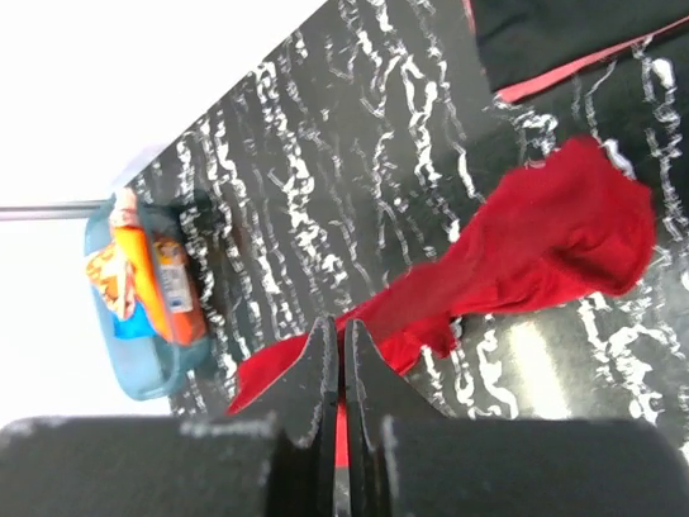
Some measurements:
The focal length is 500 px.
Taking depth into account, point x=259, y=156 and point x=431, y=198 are 30.5 centimeters apart.
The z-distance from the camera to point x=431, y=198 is 57.3 centimeters.
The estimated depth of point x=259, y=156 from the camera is 75.4 centimeters.
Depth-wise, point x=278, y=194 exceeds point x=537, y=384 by 22.2 centimeters.
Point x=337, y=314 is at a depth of 68.3 centimeters.
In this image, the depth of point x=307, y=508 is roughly 5.7 centimeters.
